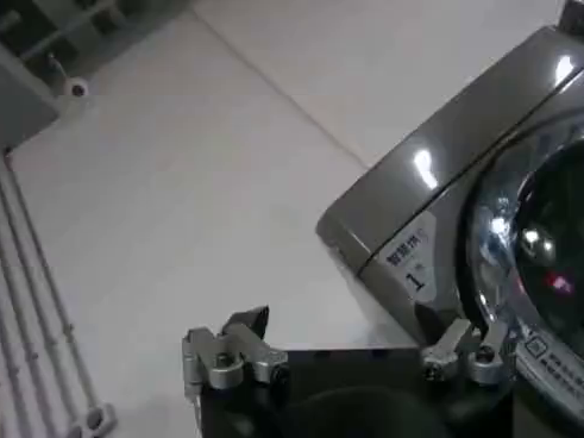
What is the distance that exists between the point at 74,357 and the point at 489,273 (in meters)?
1.56

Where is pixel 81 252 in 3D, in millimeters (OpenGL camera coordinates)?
(-923, -150, -1809)

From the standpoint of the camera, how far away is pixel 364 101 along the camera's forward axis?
5.937 feet

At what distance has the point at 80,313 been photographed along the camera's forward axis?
5.399ft

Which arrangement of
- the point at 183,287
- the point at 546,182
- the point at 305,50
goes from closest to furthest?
the point at 546,182
the point at 183,287
the point at 305,50

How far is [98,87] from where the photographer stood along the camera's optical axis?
2426mm

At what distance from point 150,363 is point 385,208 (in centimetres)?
115.0

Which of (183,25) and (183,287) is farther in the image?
(183,25)

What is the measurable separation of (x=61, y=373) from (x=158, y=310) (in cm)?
41.7

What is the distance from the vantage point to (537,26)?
1.75 metres

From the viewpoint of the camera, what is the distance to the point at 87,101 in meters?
2.38

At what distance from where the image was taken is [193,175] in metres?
1.86

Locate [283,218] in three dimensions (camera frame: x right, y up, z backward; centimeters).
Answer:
(-2.9, 0.3, -160.9)

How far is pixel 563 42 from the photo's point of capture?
77.3 centimetres

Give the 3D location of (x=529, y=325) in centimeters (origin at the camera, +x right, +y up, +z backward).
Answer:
(32.0, -14.3, -49.9)

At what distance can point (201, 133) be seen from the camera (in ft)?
6.53

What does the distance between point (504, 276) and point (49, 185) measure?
7.244 ft

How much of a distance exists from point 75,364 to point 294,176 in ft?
3.64

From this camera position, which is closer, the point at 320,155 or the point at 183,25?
the point at 320,155

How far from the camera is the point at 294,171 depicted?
1715mm

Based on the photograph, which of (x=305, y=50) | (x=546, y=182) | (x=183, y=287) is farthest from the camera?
(x=305, y=50)

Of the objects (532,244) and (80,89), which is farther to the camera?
(80,89)

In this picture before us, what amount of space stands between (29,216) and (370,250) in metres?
1.96
